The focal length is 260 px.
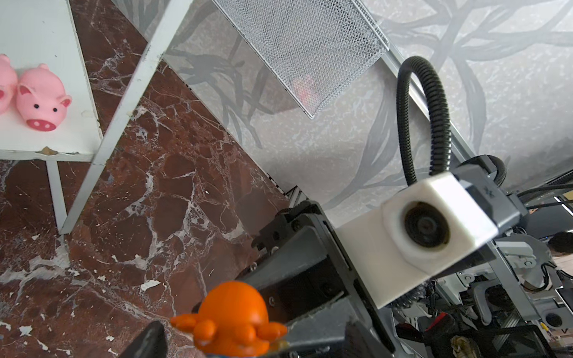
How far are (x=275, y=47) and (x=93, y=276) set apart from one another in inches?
20.95

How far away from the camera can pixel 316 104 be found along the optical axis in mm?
566

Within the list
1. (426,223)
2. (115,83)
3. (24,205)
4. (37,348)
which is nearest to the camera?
(426,223)

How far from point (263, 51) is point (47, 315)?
1.746ft

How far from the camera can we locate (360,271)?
16.6 centimetres

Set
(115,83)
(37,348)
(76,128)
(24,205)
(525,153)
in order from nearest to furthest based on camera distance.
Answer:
1. (76,128)
2. (37,348)
3. (24,205)
4. (115,83)
5. (525,153)

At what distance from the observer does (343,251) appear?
0.171m

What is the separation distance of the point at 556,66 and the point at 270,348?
703mm

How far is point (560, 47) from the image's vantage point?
1.728 ft

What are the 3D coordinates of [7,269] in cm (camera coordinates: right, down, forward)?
(-30.0, 9.0, 24.1)

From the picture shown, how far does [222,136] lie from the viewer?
25.00 inches

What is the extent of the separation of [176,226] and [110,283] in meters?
0.129

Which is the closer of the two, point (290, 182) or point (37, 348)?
point (37, 348)

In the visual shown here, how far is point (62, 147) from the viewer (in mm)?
193

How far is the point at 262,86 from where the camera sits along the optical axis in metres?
0.672

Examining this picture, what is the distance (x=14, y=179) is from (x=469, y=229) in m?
0.443

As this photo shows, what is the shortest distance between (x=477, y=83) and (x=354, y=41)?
0.840ft

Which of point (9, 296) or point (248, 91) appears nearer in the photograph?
point (9, 296)

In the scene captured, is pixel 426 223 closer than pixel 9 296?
Yes

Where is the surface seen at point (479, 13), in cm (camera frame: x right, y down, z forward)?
(34.5, -27.9, 52.5)

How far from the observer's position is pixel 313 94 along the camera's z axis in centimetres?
55.8

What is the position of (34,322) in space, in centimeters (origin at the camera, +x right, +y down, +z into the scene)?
(-26.5, 14.1, 23.7)

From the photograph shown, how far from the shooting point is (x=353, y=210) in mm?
772
